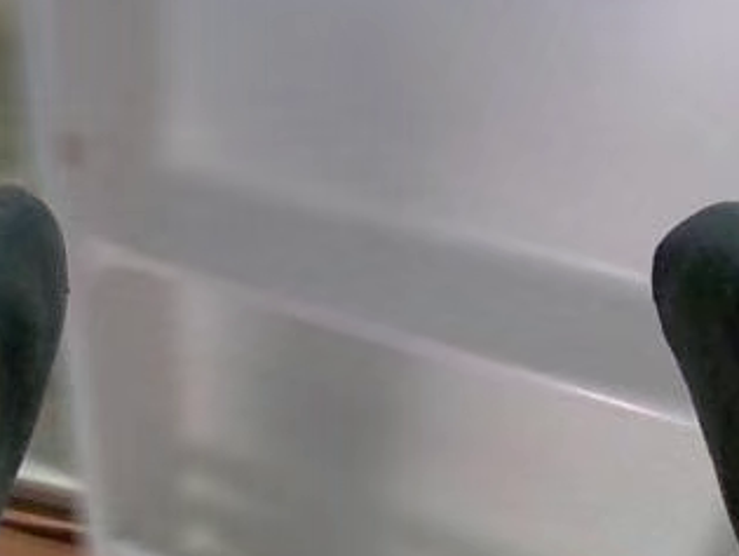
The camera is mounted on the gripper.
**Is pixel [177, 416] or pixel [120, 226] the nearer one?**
Pixel [120, 226].

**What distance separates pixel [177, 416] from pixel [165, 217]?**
Roughly 0.129 metres.

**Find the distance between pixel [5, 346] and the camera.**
Roughly 0.082 metres.

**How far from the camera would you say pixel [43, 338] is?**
Roughly 0.093 metres.

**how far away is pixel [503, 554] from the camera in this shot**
Roughly 0.470 metres.

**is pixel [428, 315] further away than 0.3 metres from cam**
Yep.

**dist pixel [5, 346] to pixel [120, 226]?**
Roughly 0.321 metres.

